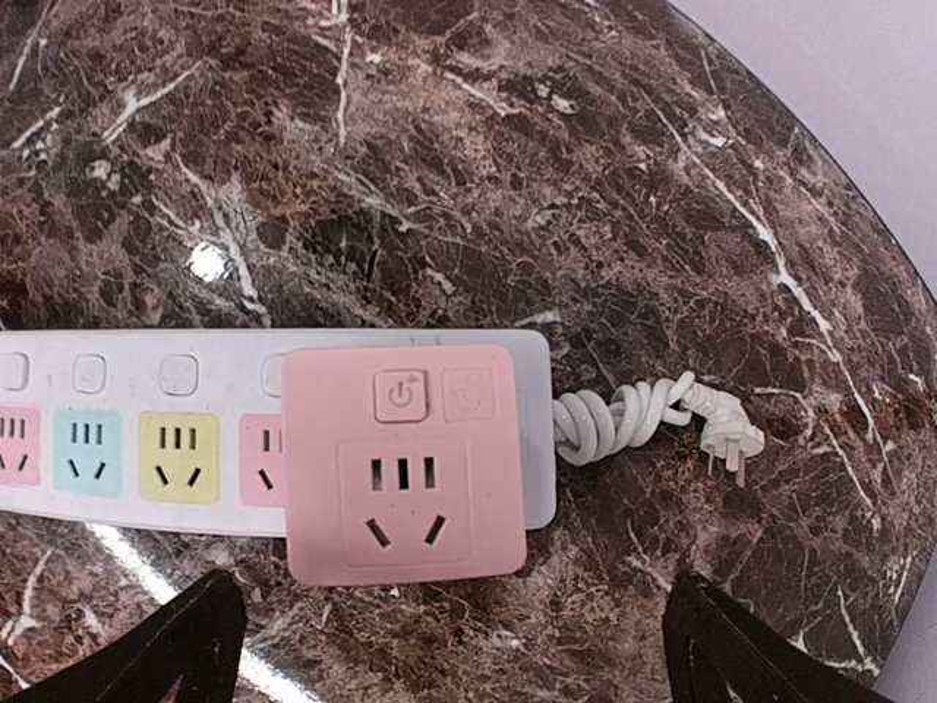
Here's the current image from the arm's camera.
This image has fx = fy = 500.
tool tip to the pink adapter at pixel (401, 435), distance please approx. 4 cm
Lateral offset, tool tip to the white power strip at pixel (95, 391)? left 14 cm
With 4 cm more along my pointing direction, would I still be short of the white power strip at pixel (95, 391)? yep
